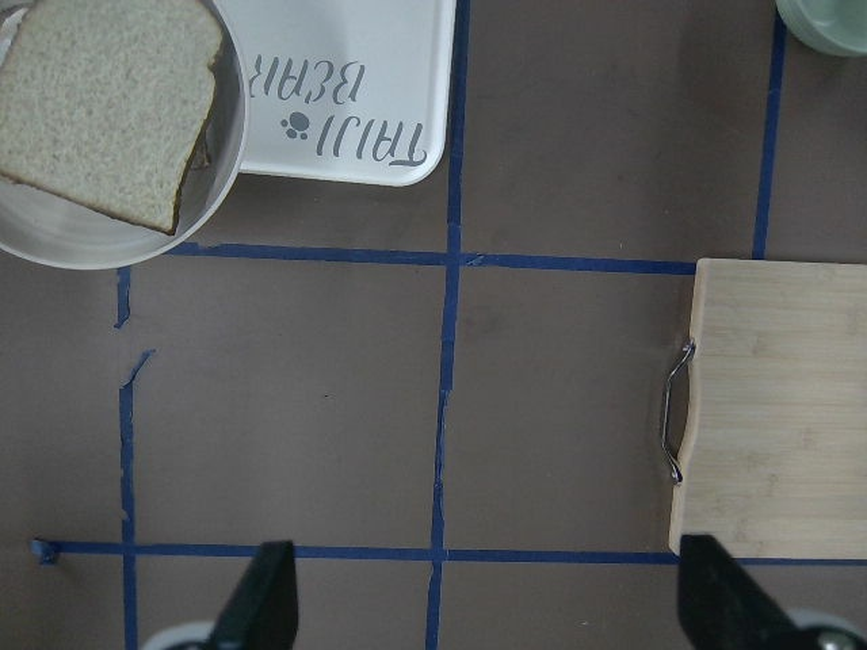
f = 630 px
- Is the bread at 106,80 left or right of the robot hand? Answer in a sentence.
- To line up with the bread at 106,80, the gripper must shift left.
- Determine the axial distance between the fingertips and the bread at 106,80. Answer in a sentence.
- Moving straight along its axis, the tool tip reaches the level of the bread at 106,80 after 20.4 cm.
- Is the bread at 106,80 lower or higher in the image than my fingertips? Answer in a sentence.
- The bread at 106,80 is higher in the image.
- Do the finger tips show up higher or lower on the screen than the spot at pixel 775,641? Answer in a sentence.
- The finger tips are higher in the frame.
